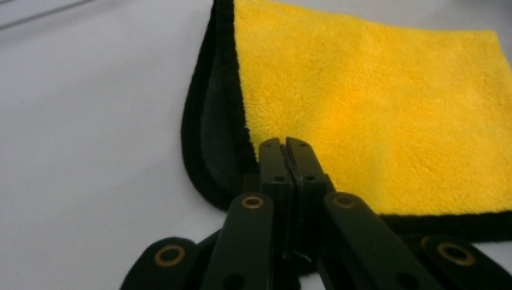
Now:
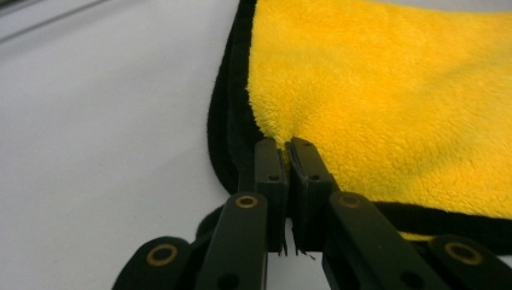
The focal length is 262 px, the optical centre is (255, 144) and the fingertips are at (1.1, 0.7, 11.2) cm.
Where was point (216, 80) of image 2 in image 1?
[189, 88]
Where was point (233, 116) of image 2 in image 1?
[207, 122]
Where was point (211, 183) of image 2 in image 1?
[186, 188]
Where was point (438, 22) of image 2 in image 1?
[391, 33]
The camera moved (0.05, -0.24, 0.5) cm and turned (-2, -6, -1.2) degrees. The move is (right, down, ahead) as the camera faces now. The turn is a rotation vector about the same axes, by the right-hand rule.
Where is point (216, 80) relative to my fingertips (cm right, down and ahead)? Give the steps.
Same point in image 1: (189, 88)
Lens distortion: small
With the camera's turn undone = (189, 88) rotated by (2, 6, 1.2) degrees = (218, 79)
Parallax in x = 218 - 216 = 2 px, too small to triangulate
Estimated depth ≈ 15.1 cm
Right of the camera = (x - centre x) × depth / focal length = (216 - 255) × 15.1 / 262 = -2.2 cm
Down from the camera = (y - centre y) × depth / focal length = (80 - 144) × 15.1 / 262 = -3.7 cm
From the fingertips = (right, down, depth) - fingertips = (-2.2, -3.7, 15.1) - (1.1, 0.7, 11.2) = (-3.3, -4.4, 3.9) cm
Would the fingertips close on that exact spot? no
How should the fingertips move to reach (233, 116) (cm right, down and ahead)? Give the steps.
Same point in image 1: (207, 122)
Lens distortion: small
With the camera's turn undone = (207, 122) rotated by (2, 6, 1.2) degrees = (235, 112)
Parallax in y = 112 - 116 = -4 px, too small to triangulate
Estimated depth ≈ 11.2 cm
Right of the camera = (x - centre x) × depth / focal length = (233 - 255) × 11.2 / 262 = -0.9 cm
Down from the camera = (y - centre y) × depth / focal length = (116 - 144) × 11.2 / 262 = -1.2 cm
From the fingertips = (right, down, depth) - fingertips = (-0.9, -1.2, 11.2) - (1.1, 0.7, 11.2) = (-2.0, -1.9, 0.0) cm
Would the fingertips close on that exact spot? maybe
